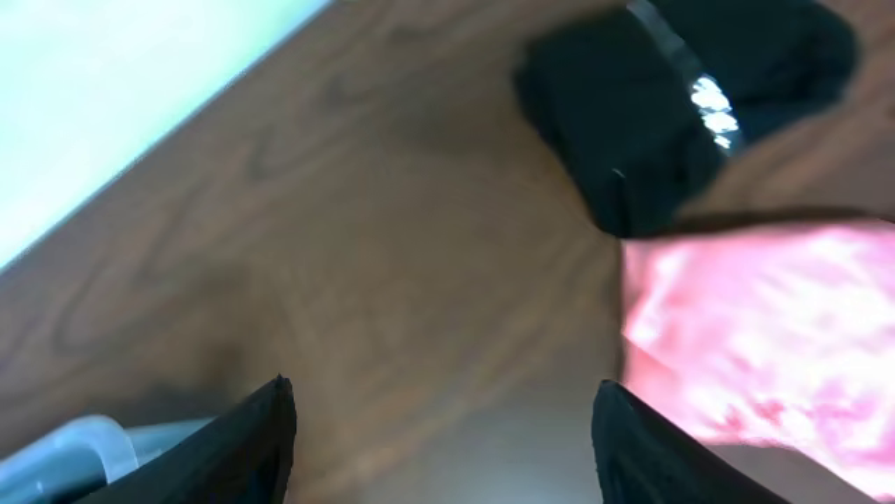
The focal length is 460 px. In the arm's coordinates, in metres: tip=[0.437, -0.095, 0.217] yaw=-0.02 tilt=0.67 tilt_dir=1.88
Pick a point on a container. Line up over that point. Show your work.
Container: at (84, 448)
Where the gripper would land: (527, 365)
Offset right in the picture ~ -0.224 m
Offset up in the picture ~ -0.042 m
Picture right, in the arm's axes = (cos(yaw), sin(yaw)) = (cos(-0.02), sin(-0.02)) = (1.000, -0.020)
Picture up, in the arm's axes = (-sin(yaw), cos(yaw)) = (0.020, 1.000)
Move = offset right * picture right + offset up * picture up = -0.224 * (1.000, -0.020) + (-0.042) * (0.020, 1.000) = (-0.225, -0.038) m
Target = tip + move = (0.437, -0.095) + (-0.225, -0.038) = (0.212, -0.133) m
Length of the move = sqrt((-0.225)**2 + (-0.038)**2) = 0.228 m
Lined up before moving (within 0.02 m)? 0.228 >= 0.02, so no
